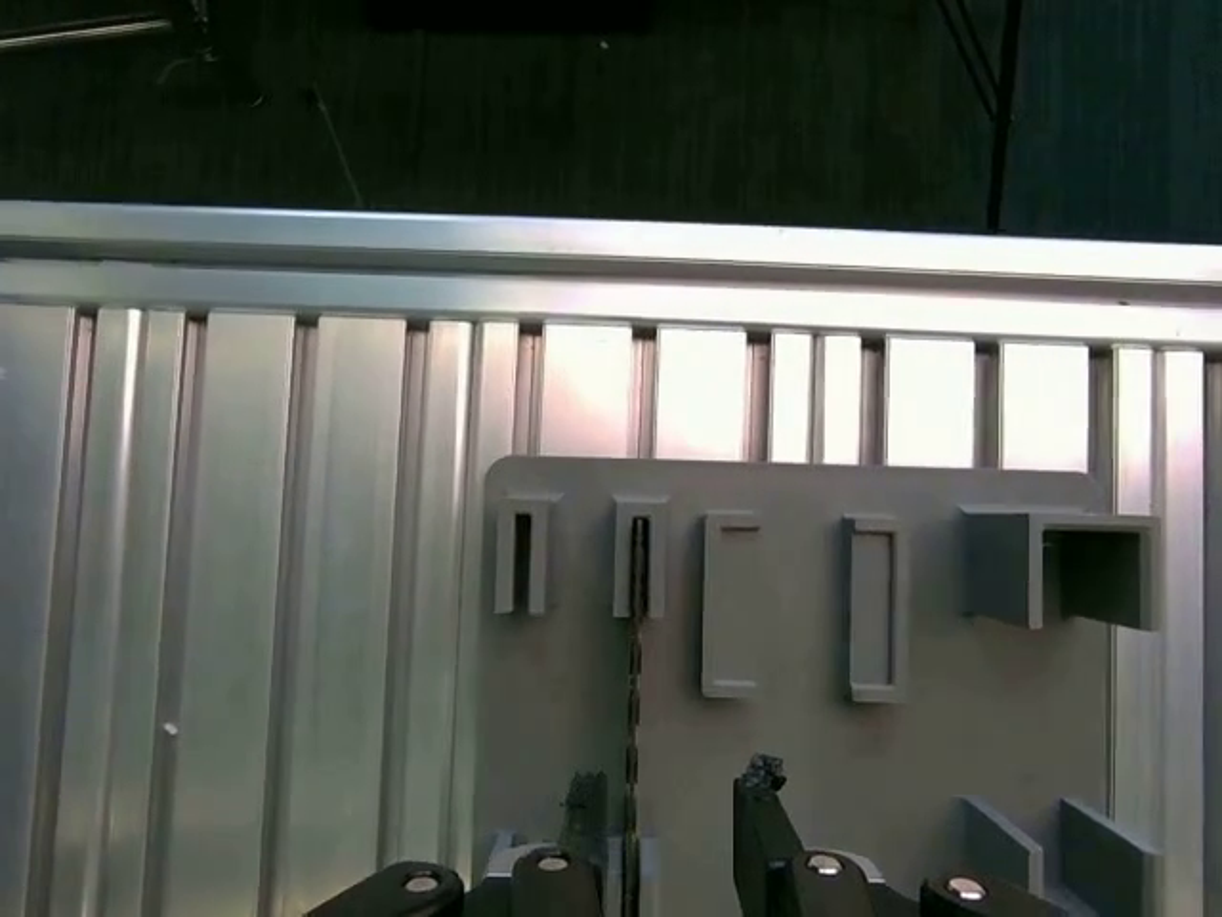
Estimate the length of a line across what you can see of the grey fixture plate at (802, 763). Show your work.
True size ≈ 20.8 cm
Edges: (480, 682), (1106, 700)
Size in the image = sqrt((1106 - 480)^2 + (700 - 682)^2) = 626 px
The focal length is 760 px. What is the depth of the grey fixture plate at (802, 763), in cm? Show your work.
Depth = focal length * true size / size in the image = 760 * 20.8 / 626 = 25.3 cm
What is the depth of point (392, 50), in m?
1.094
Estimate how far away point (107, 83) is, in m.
1.098
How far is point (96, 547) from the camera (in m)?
0.259
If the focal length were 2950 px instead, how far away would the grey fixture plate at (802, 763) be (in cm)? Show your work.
Depth = focal length * true size / size in the image = 2950 * 20.8 / 626 = 98.0 cm
